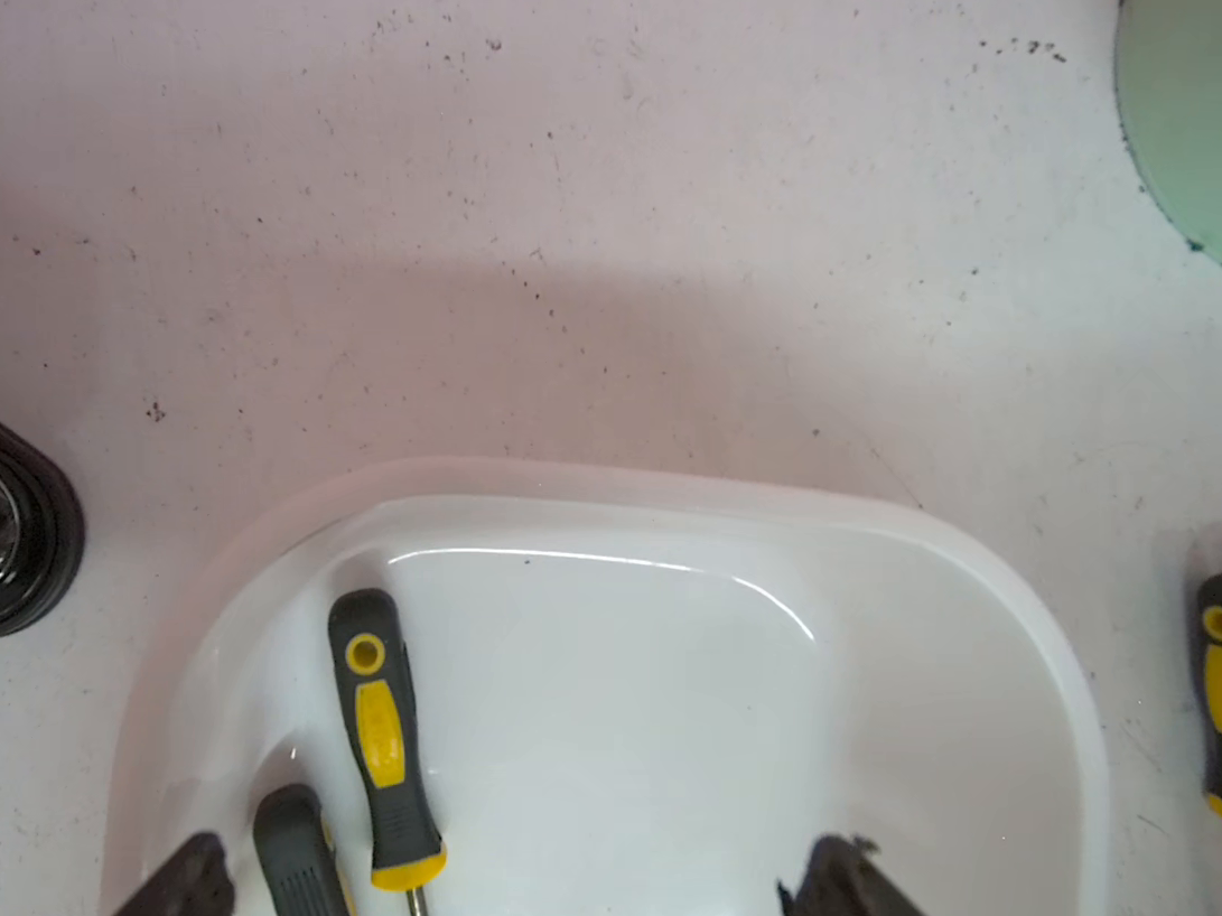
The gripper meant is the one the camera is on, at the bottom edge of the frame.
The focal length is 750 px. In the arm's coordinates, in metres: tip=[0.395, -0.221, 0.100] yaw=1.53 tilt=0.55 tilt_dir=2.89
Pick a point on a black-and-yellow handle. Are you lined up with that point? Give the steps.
Black-and-yellow handle: pixel (375, 687)
Going straight down, the gripper lands at: (465, 705)
Error right in the picture: about -0.021 m
Error up in the picture: about 0.008 m
Picture right, in the arm's axes = (cos(yaw), sin(yaw)) = (cos(1.53), sin(1.53)) = (0.041, 0.999)
Picture up, in the arm's axes = (-sin(yaw), cos(yaw)) = (-0.999, 0.041)
Move = error right * picture right + error up * picture up = -0.021 * (0.041, 0.999) + 0.008 * (-0.999, 0.041) = (-0.009, -0.021) m
Goal = tip + move = (0.395, -0.221) + (-0.009, -0.021) = (0.386, -0.242) m
Distance to move = sqrt((-0.009)^2 + (-0.021)^2) = 0.023 m
Lined up (within 0.02 m)? 0.023 >= 0.02, so no
